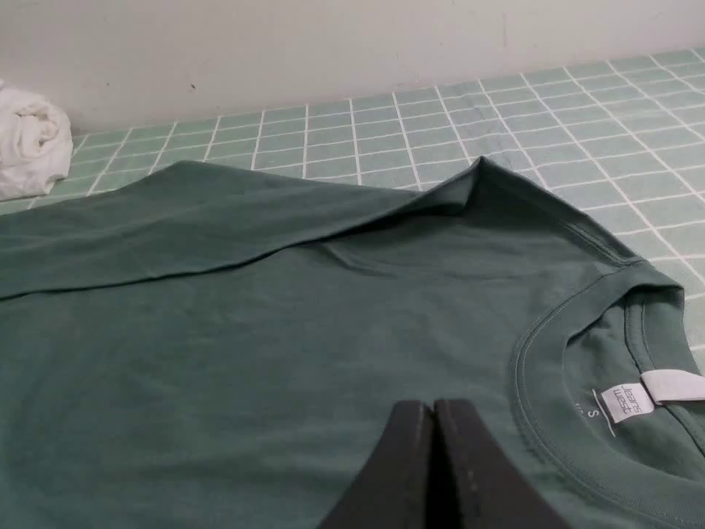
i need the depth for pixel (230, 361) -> 379 mm.
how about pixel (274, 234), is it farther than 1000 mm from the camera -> No.
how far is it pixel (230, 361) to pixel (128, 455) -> 72 mm.
